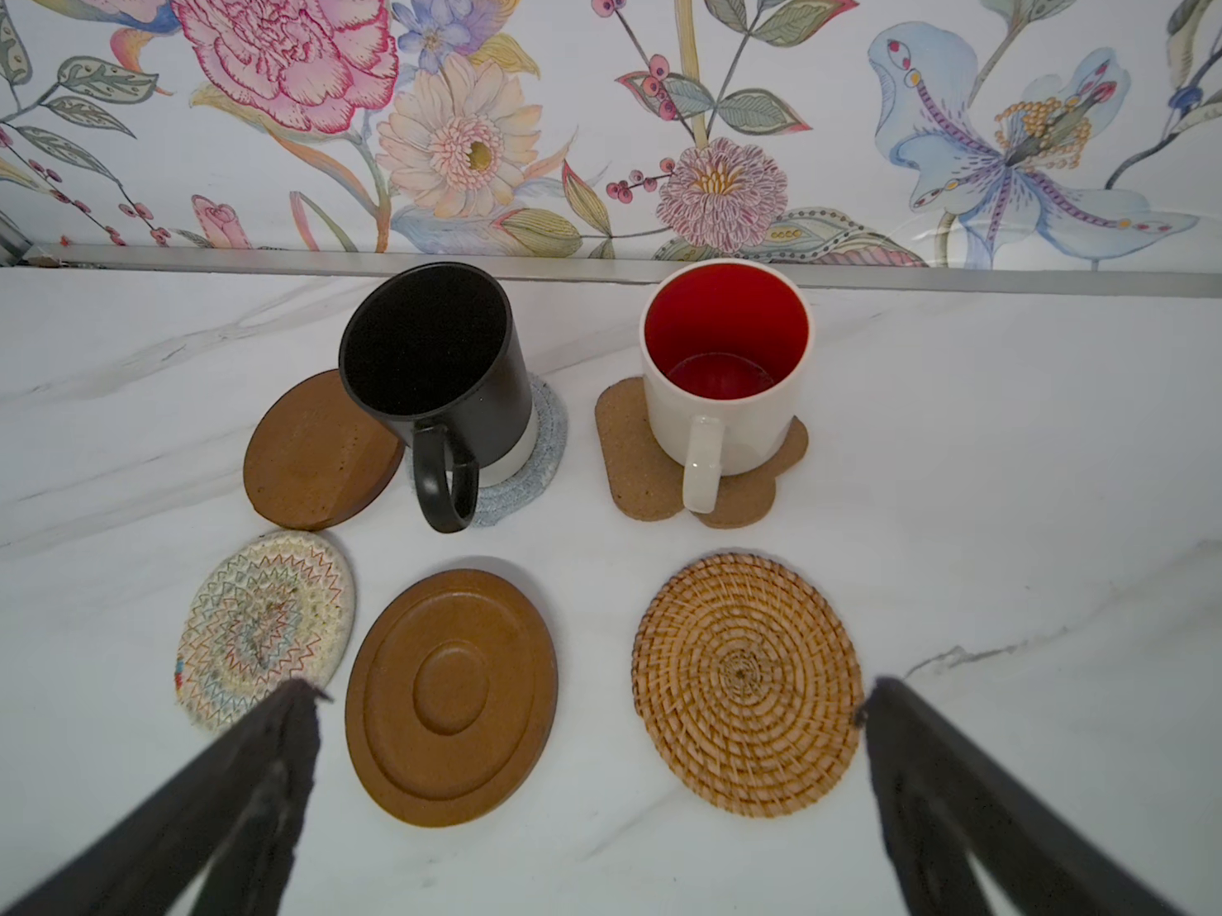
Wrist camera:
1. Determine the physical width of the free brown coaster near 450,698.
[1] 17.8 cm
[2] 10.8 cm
[2] 10.8 cm
